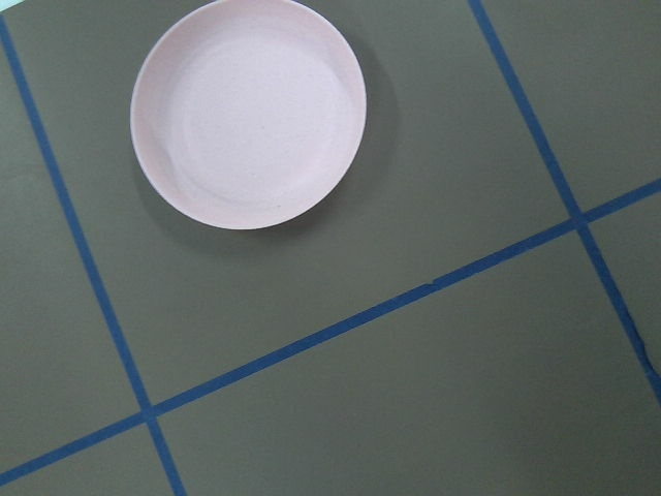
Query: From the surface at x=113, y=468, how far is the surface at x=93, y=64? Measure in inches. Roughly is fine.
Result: Around 14 in.
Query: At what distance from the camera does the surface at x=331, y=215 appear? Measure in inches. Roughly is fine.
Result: Roughly 16 in from the viewpoint.
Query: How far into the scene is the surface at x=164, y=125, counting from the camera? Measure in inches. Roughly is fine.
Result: The camera is 17 in from the surface at x=164, y=125.
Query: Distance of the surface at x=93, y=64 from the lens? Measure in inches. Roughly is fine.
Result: Around 17 in.
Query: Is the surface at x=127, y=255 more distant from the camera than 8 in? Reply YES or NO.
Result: YES
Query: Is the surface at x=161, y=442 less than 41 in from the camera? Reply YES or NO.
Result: YES
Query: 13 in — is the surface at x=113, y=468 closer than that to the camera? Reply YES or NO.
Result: NO
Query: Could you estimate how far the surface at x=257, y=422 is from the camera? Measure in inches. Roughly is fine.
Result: 16 in from the camera.
